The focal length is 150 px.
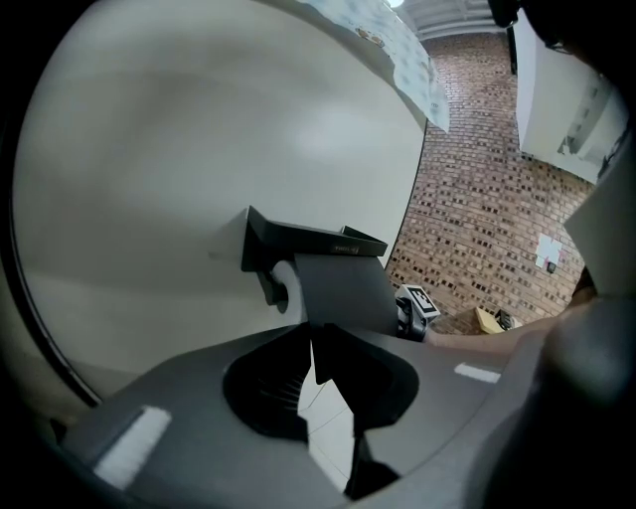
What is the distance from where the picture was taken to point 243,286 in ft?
0.686

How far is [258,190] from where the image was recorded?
0.598 ft

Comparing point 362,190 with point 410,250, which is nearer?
point 362,190

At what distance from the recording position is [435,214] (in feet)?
6.538

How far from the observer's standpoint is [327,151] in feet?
0.704

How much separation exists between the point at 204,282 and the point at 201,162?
0.506ft

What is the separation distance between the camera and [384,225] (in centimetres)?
36.3

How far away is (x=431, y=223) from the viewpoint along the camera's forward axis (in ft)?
6.649

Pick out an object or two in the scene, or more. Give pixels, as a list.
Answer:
- brick wall (477, 210)
- holder (313, 240)
- roll (289, 289)

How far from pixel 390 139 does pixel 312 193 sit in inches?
9.64

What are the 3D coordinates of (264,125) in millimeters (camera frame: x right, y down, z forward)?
(-71, -166, 154)

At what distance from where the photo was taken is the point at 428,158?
6.968 feet

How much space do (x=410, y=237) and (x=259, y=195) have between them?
103.46 inches

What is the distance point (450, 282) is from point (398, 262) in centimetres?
86.8

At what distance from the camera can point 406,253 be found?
2272 millimetres

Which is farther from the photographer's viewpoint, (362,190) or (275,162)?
(362,190)

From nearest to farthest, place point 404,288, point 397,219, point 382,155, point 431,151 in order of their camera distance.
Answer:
point 404,288 → point 382,155 → point 397,219 → point 431,151

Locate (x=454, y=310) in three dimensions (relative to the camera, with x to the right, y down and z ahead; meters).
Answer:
(1.890, 0.807, 1.597)
